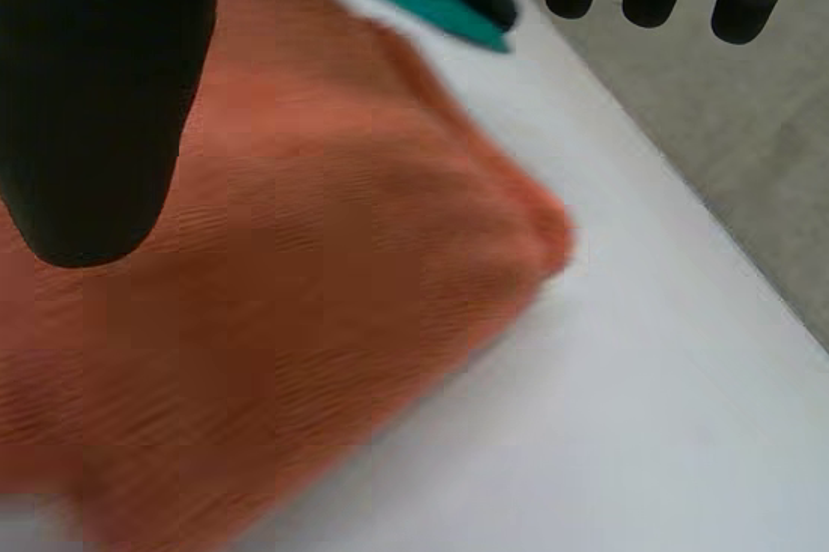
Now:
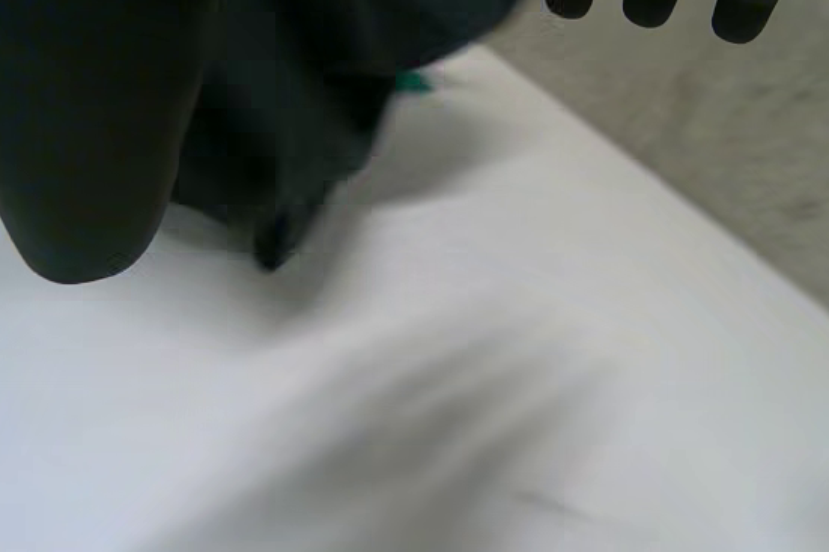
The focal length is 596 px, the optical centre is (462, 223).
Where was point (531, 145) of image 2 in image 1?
[609, 161]
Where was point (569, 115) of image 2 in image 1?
[645, 138]
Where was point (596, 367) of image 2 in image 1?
[671, 461]
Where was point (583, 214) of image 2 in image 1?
[658, 255]
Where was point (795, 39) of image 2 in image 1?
out of view
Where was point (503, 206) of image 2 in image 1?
[578, 225]
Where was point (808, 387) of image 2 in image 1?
out of view
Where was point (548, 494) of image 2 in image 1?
out of view
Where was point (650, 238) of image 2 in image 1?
[723, 301]
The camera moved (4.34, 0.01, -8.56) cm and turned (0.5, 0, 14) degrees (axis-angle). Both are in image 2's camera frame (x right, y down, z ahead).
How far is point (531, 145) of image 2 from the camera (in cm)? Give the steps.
Match in image 1: (609, 161)
Lens distortion: small
With the camera's turn undone = (609, 161) rotated by (-0.5, 0, -14) degrees = (590, 133)
Parallax in x = 590 − 531 = 59 px
Pixels from centre = 590 − 462 = 128 px
Depth = (focal length × move right − pixels from centre × move ahead) ÷ parallax = (596 × 4.34 − 128 × (-8.56)) ÷ 59 = (2586.64 − (-1095.68)) ÷ 59 = 3682.32 ÷ 59 = 62.4 cm
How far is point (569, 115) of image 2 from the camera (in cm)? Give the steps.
Match in image 1: (645, 138)
Lens distortion: small
With the camera's turn undone = (645, 138) rotated by (-0.5, 0, -14) degrees = (619, 102)
Parallax in x = 619 − 569 = 50 px
Pixels from centre = 619 − 462 = 157 px
Depth = (focal length × move right − pixels from centre × move ahead) ÷ parallax = (596 × 4.34 − 157 × (-8.56)) ÷ 50 = (2586.64 − (-1343.92)) ÷ 50 = 3930.56 ÷ 50 = 78.6 cm
